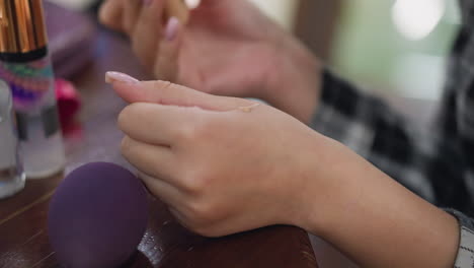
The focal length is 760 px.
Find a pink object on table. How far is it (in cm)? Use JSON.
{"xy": [67, 103], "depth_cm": 55.9}
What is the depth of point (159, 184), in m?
0.429
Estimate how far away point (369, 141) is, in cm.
65.6
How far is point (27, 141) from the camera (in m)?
0.487
